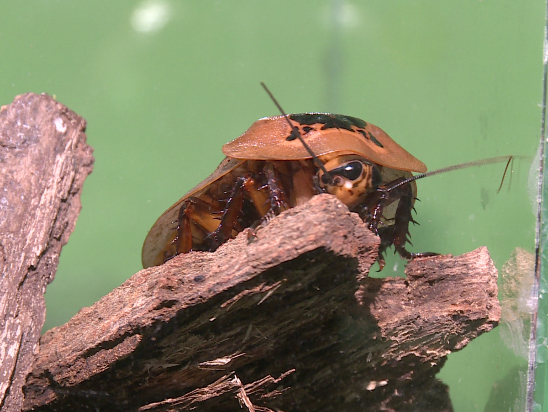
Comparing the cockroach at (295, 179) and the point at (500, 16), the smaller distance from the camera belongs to the cockroach at (295, 179).
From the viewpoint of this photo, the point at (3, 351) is 7.7 cm away.
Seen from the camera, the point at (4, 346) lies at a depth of 7.7 cm.
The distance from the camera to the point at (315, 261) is 6.3 cm.
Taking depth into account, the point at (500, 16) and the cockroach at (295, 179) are 6.2 cm apart.
